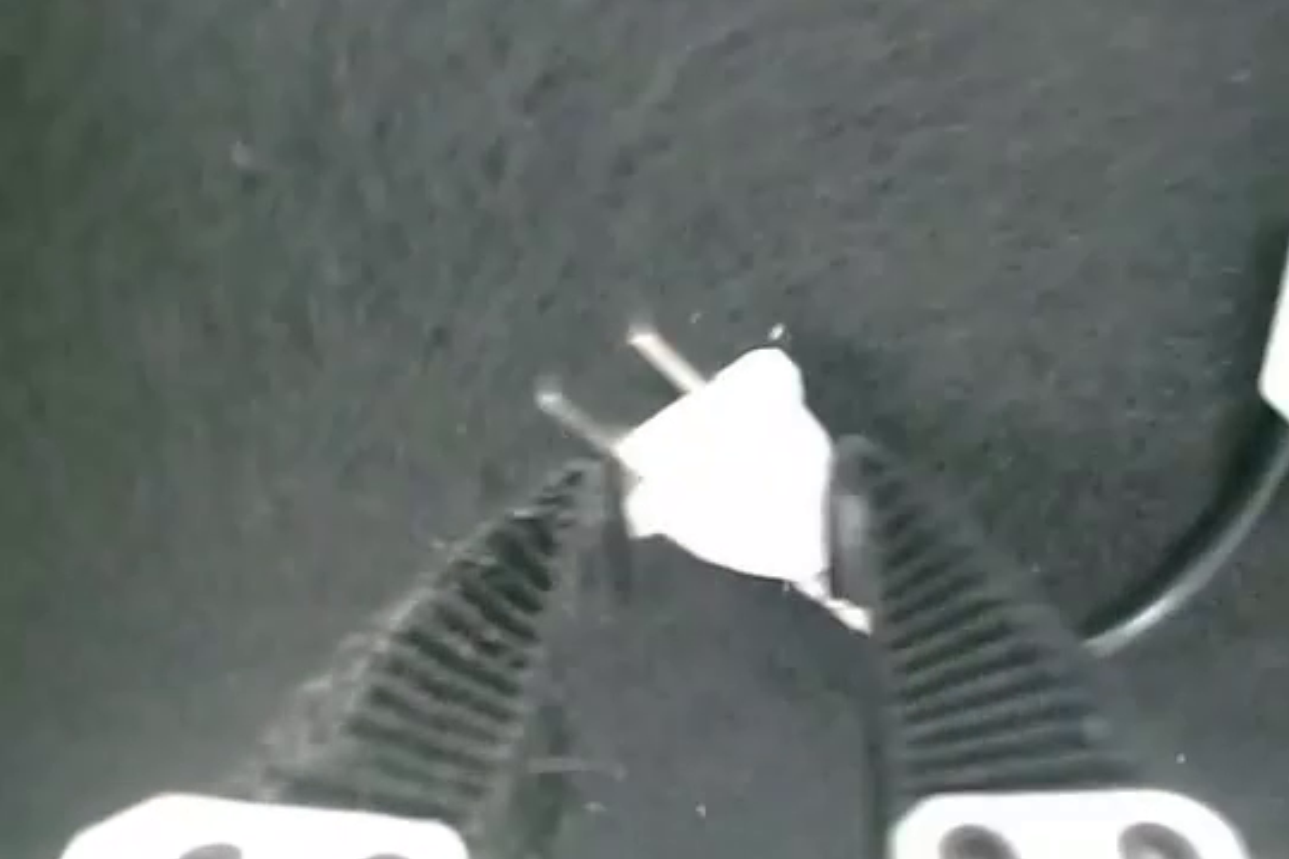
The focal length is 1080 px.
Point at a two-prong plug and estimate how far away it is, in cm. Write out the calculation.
Position in the image: (732, 451)
Opposite edges: (663, 536), (822, 425)
Size in pixels = √((822 − 663)² + (536 − 425)²) = 194 px
Physical size ≈ 2.4 cm
Distance = focal length × physical size ÷ size in pixels = 1080 × 2.4 ÷ 194 = 13.4 cm
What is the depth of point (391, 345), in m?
0.136
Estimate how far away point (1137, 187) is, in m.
0.129
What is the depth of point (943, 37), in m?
0.122
